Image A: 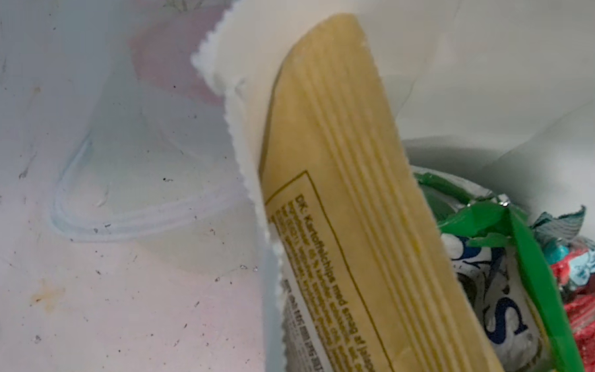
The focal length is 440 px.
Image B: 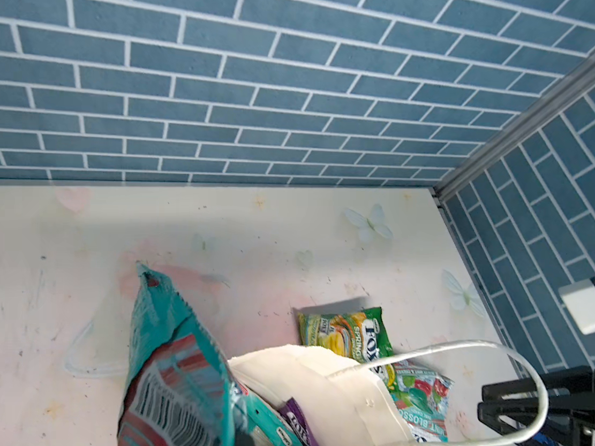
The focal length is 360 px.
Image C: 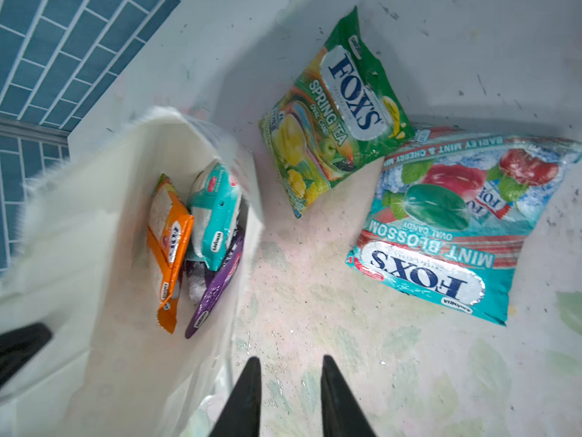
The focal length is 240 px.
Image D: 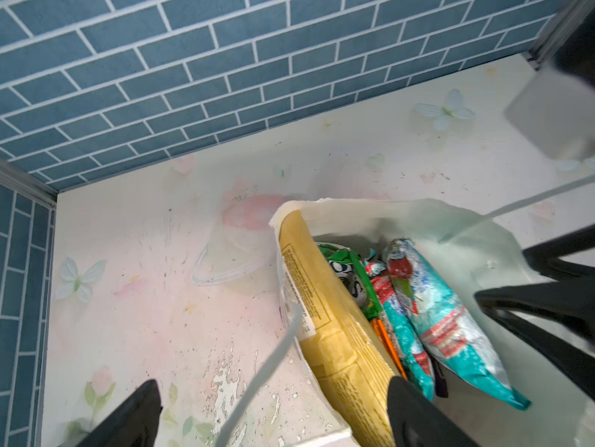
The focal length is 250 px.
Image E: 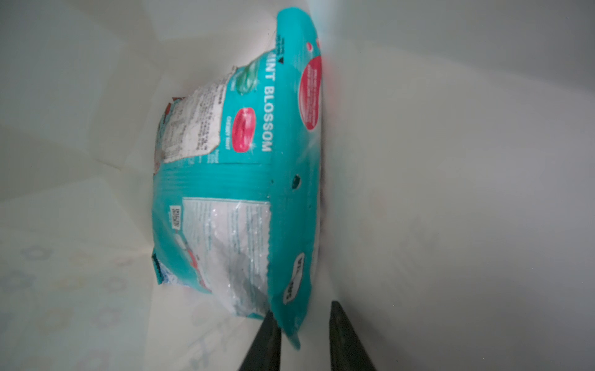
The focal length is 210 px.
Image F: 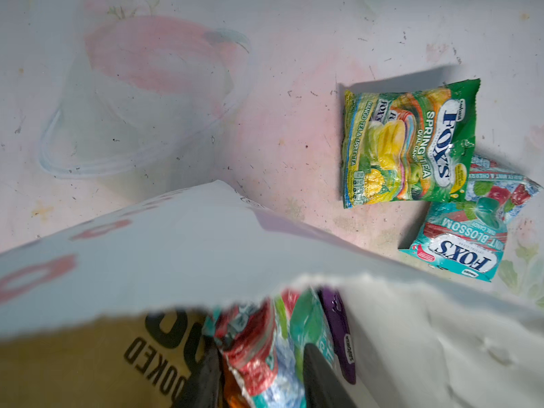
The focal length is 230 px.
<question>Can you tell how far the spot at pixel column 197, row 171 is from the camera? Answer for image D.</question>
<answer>0.563 metres or so.</answer>
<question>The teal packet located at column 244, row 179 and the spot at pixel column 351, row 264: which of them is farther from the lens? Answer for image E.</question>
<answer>the spot at pixel column 351, row 264</answer>
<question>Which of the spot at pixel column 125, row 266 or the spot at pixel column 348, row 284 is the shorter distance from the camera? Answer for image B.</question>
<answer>The closer one is the spot at pixel column 125, row 266.</answer>
